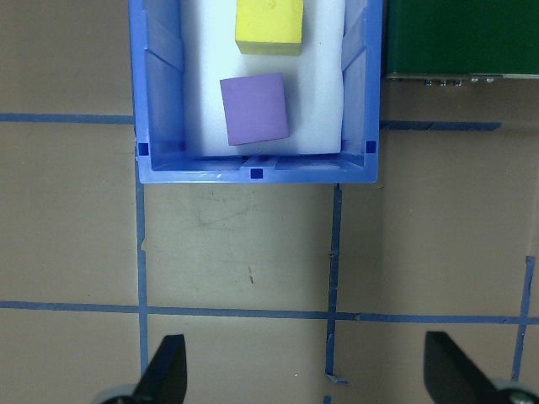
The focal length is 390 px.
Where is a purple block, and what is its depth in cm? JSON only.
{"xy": [253, 108], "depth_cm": 36.4}
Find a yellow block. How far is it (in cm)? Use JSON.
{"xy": [269, 26], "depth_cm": 35.0}
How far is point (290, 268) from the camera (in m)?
0.480
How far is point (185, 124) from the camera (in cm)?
42.2
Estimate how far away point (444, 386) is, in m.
0.124
